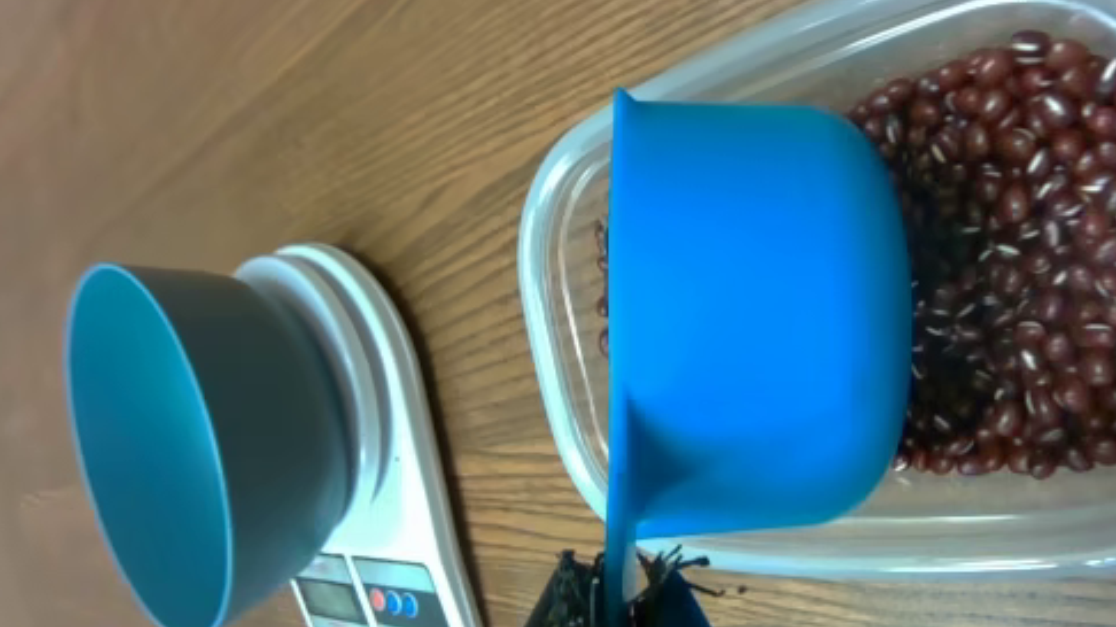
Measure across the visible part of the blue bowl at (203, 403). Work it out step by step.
Actual size ≈ 14.0 cm
Edge pixels: (179, 271), (241, 612)
Size in the image = √((241 − 179)² + (612 − 271)²) = 347 px
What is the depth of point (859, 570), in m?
0.157
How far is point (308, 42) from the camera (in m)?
0.376
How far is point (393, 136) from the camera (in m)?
0.346
